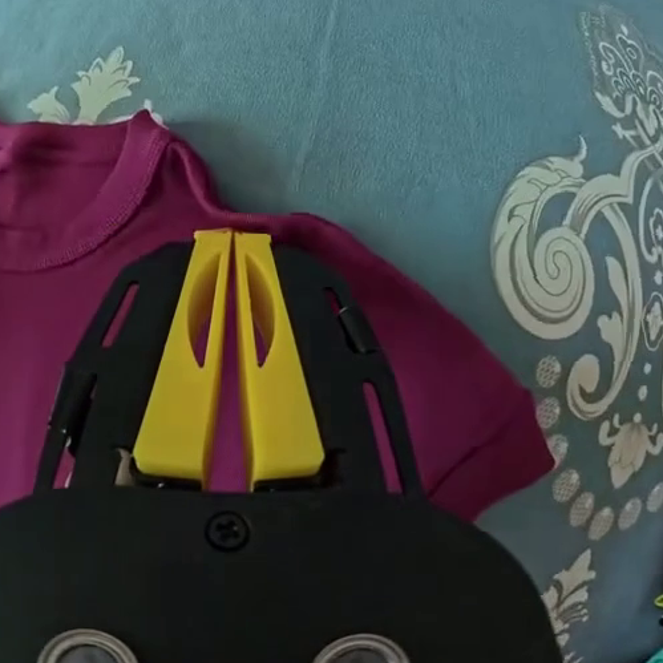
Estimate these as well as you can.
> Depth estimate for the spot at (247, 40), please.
16.3 cm from the camera.
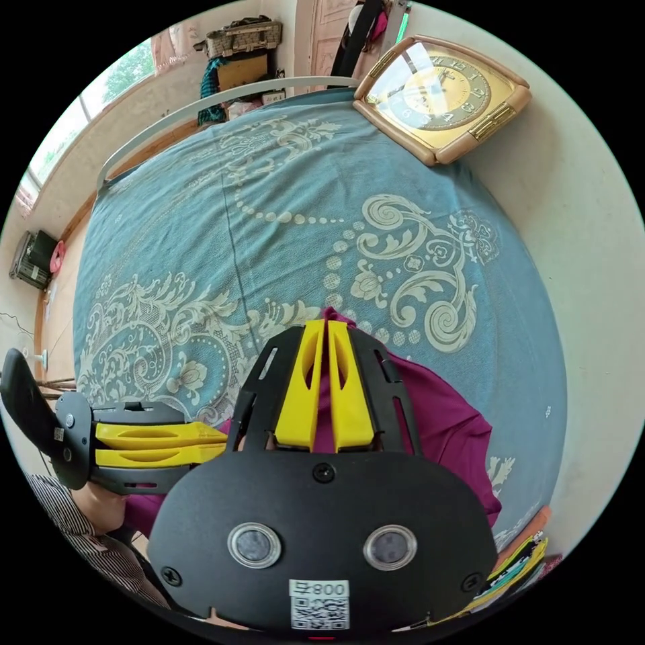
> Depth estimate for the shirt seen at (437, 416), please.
15.2 cm from the camera.
